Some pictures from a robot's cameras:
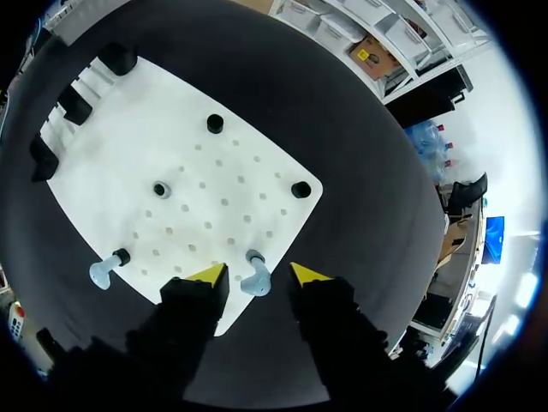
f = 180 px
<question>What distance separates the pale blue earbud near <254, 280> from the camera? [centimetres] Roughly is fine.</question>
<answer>10 cm</answer>
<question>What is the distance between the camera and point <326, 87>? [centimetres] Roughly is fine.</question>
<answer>16 cm</answer>
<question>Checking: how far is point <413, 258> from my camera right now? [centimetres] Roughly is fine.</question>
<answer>19 cm</answer>
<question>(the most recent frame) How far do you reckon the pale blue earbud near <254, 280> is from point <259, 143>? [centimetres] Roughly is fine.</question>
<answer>10 cm</answer>
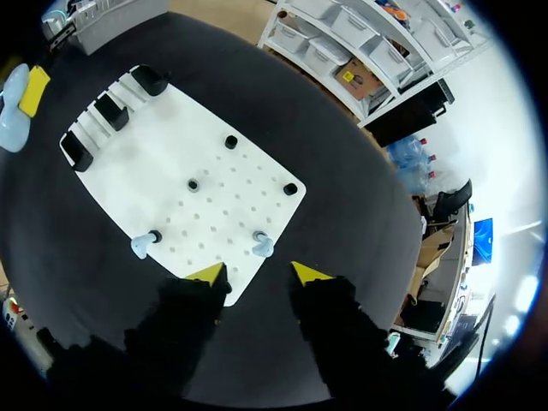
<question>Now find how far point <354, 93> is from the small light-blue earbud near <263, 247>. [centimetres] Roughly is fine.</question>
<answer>167 cm</answer>
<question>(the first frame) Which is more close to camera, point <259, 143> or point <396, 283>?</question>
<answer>Point <259, 143></answer>
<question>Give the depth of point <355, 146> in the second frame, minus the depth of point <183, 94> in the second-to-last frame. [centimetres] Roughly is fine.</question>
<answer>14 cm</answer>
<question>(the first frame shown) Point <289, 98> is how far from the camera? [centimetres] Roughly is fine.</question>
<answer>15 cm</answer>
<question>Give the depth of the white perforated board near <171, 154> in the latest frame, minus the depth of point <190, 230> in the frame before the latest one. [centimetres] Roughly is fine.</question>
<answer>4 cm</answer>
